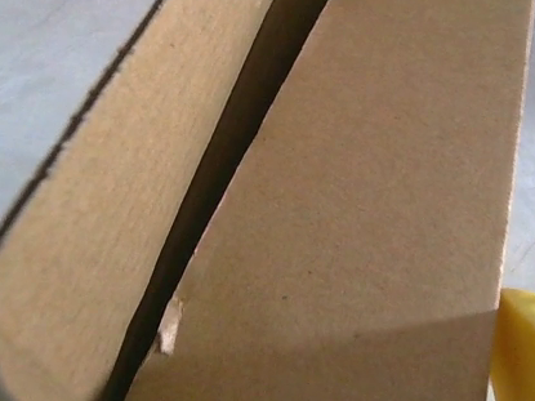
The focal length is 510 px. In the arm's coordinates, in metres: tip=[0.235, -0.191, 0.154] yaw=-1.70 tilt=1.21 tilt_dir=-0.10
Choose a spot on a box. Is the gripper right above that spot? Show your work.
Box: at (338, 281)
Spot straight below the gripper: (311, 320)
Gap right in the picture ≈ 0.005 m
Gap up in the picture ≈ 0.001 m
Picture right, in the arm's axes = (cos(yaw), sin(yaw)) = (cos(-1.70), sin(-1.70)) = (-0.129, -0.992)
Picture up, in the arm's axes = (-sin(yaw), cos(yaw)) = (0.992, -0.129)
Move = gap right * picture right + gap up * picture up = 0.005 * (-0.129, -0.992) + 0.001 * (0.992, -0.129) = (0.000, -0.005) m
Goal = tip + move = (0.235, -0.191) + (0.000, -0.005) = (0.235, -0.196) m
Length of the move = sqrt(0.000^2 + (-0.005)^2) = 0.005 m
Lined up (within 0.02 m)? 0.005 < 0.02, so yes
